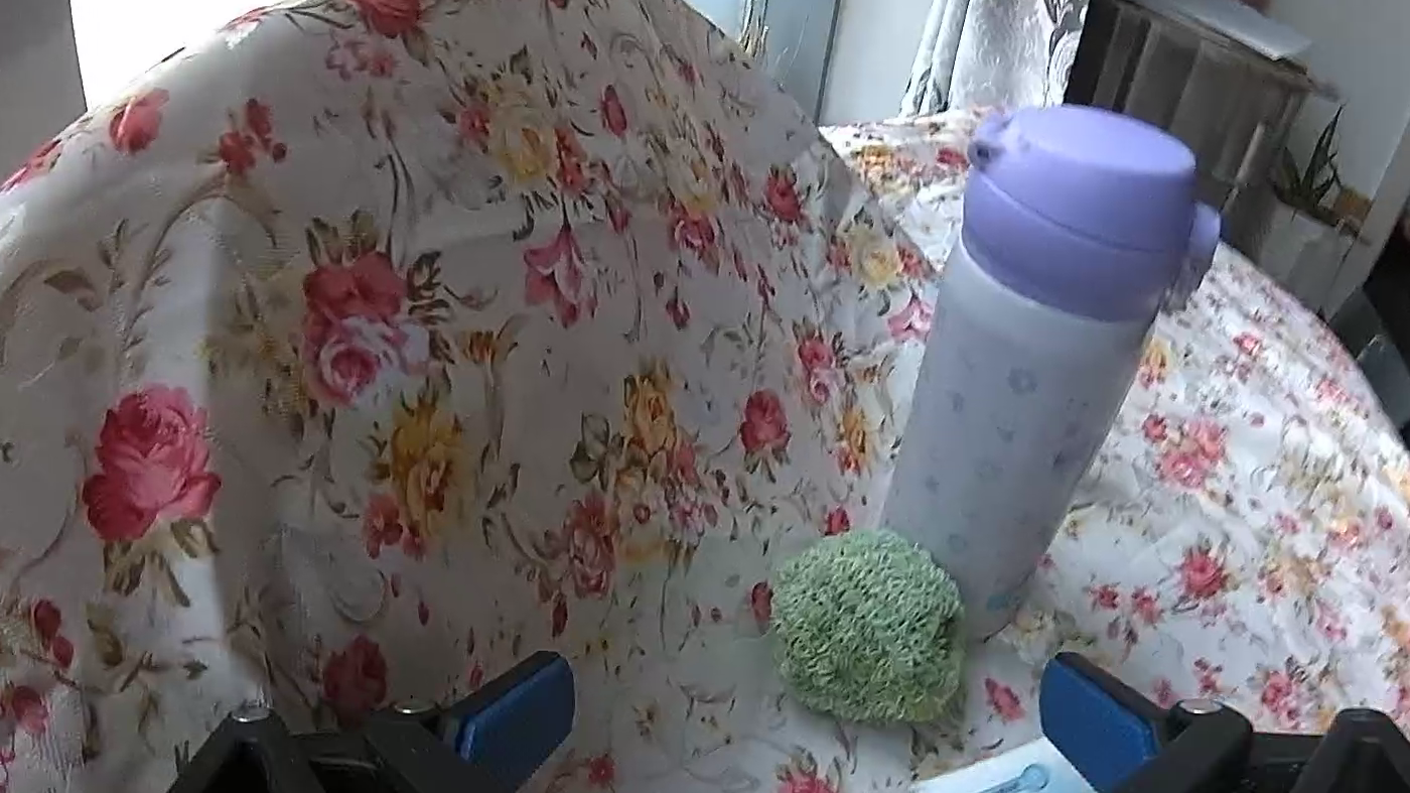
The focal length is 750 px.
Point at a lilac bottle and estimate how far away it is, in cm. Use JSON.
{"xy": [1035, 374], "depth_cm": 18.3}
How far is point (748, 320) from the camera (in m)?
0.249
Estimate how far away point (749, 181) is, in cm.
28.2
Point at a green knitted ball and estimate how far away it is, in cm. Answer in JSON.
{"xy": [869, 624], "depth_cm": 21.2}
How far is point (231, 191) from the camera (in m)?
0.090
